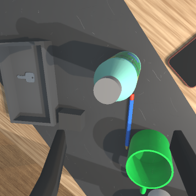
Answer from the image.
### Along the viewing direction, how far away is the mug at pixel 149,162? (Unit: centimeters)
The camera is 41.6cm from the mug at pixel 149,162.

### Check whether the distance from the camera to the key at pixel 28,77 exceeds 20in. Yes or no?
No.

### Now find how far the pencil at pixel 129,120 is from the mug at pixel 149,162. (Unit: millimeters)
104mm

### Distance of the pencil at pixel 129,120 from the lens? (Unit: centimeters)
Somewhere near 39.5cm.

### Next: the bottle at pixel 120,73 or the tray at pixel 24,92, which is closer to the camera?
Should be the bottle.

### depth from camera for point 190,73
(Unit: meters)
About 0.342m.

